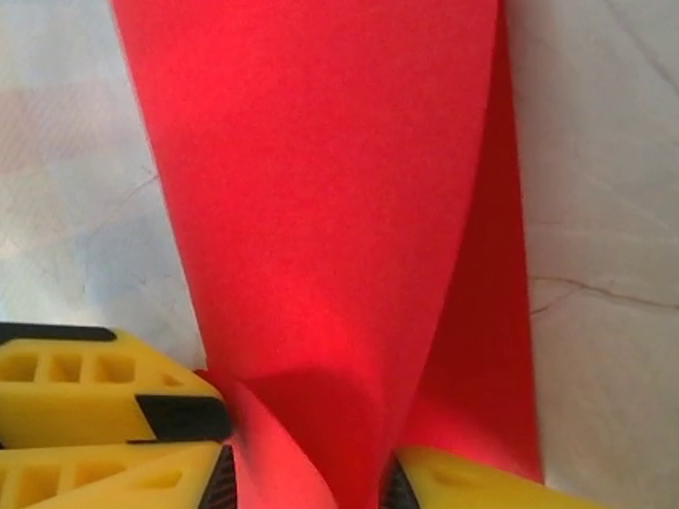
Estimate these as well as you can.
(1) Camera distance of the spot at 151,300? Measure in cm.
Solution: Somewhere near 18.2 cm.
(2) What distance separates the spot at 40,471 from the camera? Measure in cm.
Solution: The camera is 13.0 cm from the spot at 40,471.
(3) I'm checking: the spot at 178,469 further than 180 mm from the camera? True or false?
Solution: False.
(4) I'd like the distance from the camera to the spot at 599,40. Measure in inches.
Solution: That's 2.8 in.
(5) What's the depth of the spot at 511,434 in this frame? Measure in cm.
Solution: That's 9.6 cm.
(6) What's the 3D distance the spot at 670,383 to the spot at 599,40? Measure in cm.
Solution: The distance is about 4.1 cm.
